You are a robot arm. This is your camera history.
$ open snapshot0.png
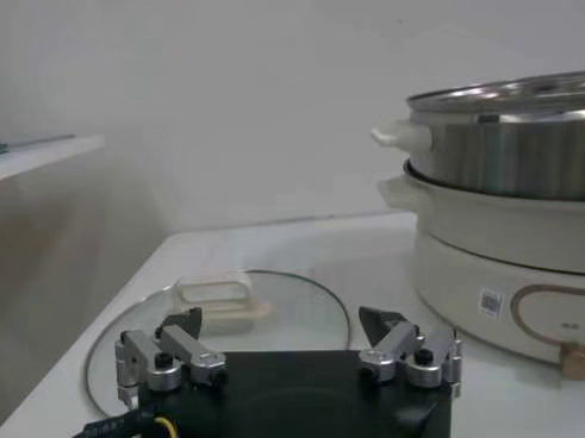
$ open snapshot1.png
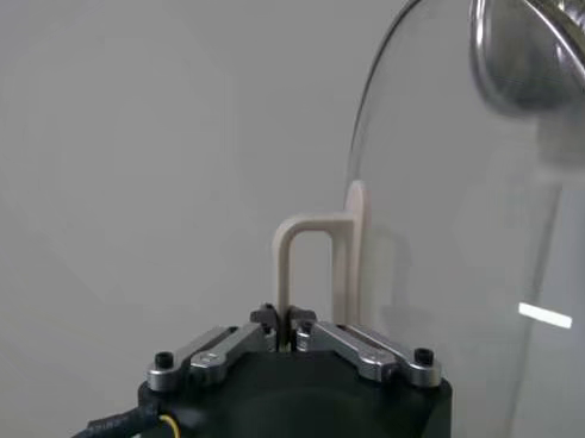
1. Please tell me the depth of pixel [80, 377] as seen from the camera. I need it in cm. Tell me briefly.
About 58.5 cm from the camera.
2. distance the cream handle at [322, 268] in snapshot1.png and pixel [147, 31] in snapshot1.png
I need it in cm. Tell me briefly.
41.4 cm
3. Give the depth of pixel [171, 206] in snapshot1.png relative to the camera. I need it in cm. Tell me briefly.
It's roughly 55.8 cm from the lens.
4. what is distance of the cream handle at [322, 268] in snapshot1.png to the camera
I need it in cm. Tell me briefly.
Around 56.5 cm.
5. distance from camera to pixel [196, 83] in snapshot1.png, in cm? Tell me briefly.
53.9 cm from the camera.
